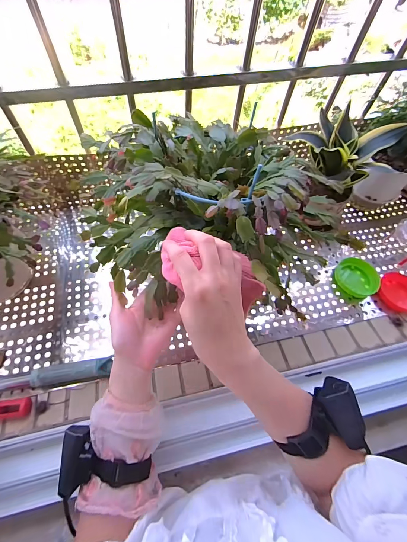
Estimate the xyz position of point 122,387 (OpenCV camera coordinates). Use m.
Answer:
(-0.110, 0.153, 0.393)

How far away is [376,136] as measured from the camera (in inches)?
21.04

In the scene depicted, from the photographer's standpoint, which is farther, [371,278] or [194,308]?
[371,278]

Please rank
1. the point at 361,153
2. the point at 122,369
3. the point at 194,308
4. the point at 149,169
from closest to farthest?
1. the point at 194,308
2. the point at 149,169
3. the point at 122,369
4. the point at 361,153

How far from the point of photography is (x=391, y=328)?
0.61 metres

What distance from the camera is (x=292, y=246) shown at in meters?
0.44

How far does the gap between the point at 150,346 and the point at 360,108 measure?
2.357ft

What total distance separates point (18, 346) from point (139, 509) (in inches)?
14.36

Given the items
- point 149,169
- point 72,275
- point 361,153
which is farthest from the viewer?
point 72,275

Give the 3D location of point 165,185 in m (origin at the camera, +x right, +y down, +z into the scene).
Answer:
(-0.050, -0.114, 0.349)

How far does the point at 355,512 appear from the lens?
29.8 cm

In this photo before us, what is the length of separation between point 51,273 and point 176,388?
0.37 m

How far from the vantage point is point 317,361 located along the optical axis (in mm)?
568

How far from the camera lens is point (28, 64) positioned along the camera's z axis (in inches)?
16.74

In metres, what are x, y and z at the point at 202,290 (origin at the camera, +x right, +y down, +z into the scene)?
(-0.002, 0.017, 0.282)

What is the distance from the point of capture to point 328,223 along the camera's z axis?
0.47 m

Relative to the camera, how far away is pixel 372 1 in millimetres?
433

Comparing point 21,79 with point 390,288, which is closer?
point 21,79

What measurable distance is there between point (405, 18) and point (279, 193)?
49.4 centimetres

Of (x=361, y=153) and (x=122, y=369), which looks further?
(x=361, y=153)

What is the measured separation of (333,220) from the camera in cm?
48.2

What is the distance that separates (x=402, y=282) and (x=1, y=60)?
903 mm

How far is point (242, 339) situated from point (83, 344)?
1.253 ft
